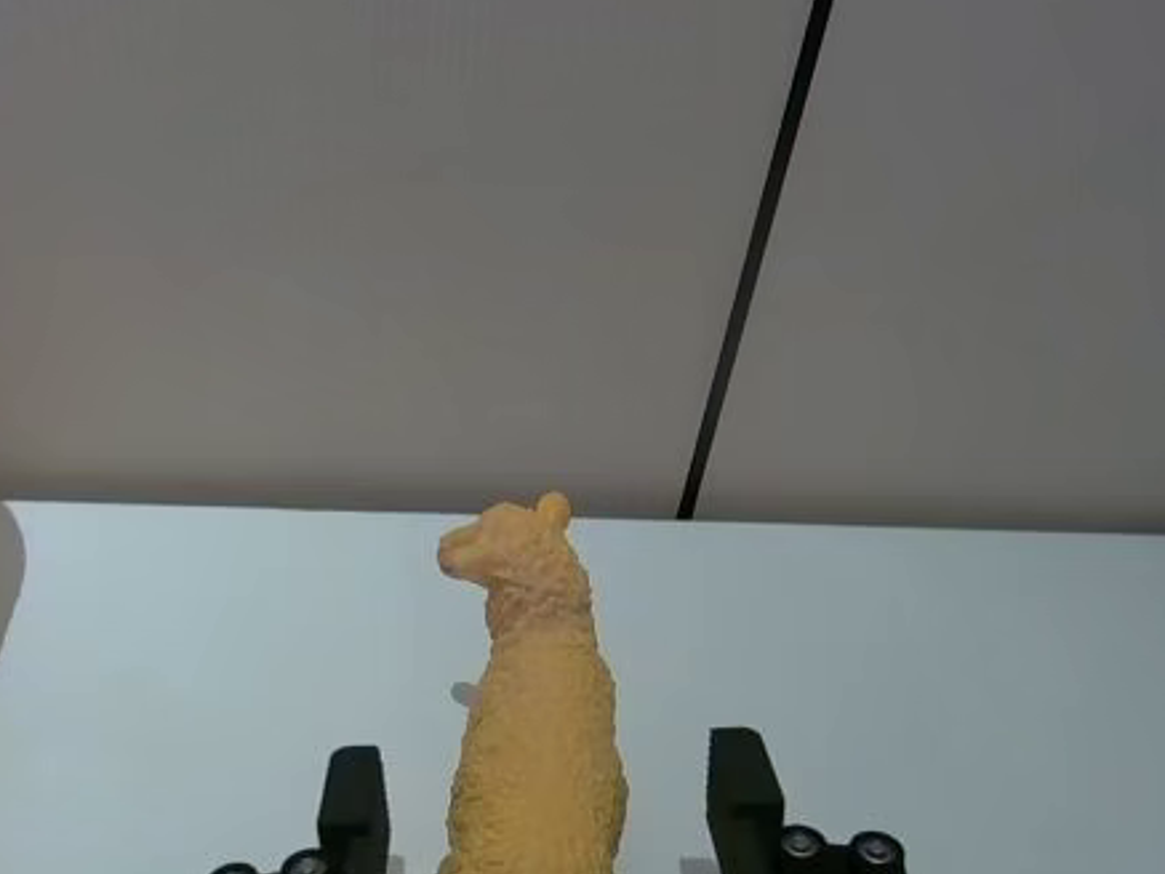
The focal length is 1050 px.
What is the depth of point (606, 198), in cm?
25.0
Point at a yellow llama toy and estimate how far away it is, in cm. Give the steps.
Pixel: (534, 742)
Opposite edges: (462, 747), (619, 752)
Size in the image = sqrt((619 - 462)^2 + (752 - 747)^2) = 157 px
Actual size ≈ 2.6 cm
Distance = focal length * actual size / size in the image = 1050 * 2.6 / 157 = 17.4 cm
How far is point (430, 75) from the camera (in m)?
0.23
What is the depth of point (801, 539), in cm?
30.2
